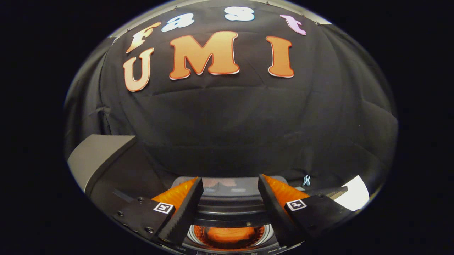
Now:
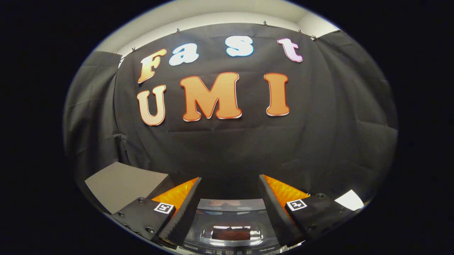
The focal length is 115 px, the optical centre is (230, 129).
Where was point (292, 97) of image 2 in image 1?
[296, 62]
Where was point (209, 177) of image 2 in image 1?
[198, 149]
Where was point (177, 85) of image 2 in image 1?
[167, 45]
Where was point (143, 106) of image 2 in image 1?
[128, 73]
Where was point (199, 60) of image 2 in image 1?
[194, 24]
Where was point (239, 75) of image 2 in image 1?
[237, 33]
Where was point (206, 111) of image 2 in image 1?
[197, 67]
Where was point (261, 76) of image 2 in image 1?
[263, 37]
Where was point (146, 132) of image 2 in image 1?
[129, 100]
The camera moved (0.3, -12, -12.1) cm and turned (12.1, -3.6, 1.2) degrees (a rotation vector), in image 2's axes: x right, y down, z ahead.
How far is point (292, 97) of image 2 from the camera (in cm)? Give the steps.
Same point in image 1: (296, 62)
Lens distortion: too large to triangulate
Depth ≈ 64.1 cm
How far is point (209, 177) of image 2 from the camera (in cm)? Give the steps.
Same point in image 1: (198, 149)
Lens distortion: too large to triangulate
Depth ≈ 78.0 cm
